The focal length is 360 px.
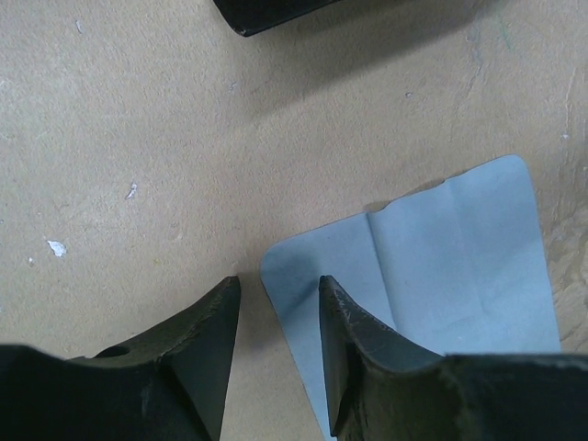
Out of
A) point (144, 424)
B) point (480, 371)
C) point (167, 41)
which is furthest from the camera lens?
point (167, 41)

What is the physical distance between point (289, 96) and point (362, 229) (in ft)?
0.208

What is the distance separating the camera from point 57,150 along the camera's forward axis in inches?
5.14

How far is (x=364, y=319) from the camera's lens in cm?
9.6

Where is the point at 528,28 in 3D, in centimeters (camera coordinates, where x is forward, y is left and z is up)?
(15.0, -9.7, 8.2)

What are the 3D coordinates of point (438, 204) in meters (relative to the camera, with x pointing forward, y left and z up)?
(0.160, -0.063, 0.009)

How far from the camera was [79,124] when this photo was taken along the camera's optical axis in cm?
13.0

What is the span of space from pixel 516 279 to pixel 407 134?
3.68 inches

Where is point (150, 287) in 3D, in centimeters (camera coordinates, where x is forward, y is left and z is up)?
(14.7, 6.1, -2.6)

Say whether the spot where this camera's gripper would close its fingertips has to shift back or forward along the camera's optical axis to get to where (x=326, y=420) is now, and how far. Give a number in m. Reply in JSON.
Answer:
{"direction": "forward", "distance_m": 0.027}

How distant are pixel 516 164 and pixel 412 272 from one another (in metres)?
0.068

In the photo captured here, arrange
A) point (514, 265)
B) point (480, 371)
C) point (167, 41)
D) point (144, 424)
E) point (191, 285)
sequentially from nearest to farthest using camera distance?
1. point (480, 371)
2. point (144, 424)
3. point (167, 41)
4. point (191, 285)
5. point (514, 265)

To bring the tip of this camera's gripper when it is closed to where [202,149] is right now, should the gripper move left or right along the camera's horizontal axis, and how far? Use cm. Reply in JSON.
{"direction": "left", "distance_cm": 2.9}

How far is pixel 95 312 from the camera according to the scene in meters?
0.145

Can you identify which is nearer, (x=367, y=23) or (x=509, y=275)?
(x=367, y=23)

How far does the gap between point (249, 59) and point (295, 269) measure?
0.283ft

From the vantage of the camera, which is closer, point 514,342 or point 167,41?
point 167,41

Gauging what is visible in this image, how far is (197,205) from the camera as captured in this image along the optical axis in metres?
0.143

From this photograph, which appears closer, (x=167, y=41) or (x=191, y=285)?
(x=167, y=41)

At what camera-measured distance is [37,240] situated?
0.136 metres

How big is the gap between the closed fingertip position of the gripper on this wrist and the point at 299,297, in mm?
16

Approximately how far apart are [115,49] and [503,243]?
18.4cm

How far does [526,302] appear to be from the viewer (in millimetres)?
179

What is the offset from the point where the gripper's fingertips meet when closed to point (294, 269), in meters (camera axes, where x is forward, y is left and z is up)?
(0.007, -0.006, 0.005)

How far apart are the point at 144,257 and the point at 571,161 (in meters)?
0.197

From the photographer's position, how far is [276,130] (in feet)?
0.465

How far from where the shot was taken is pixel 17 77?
0.406ft
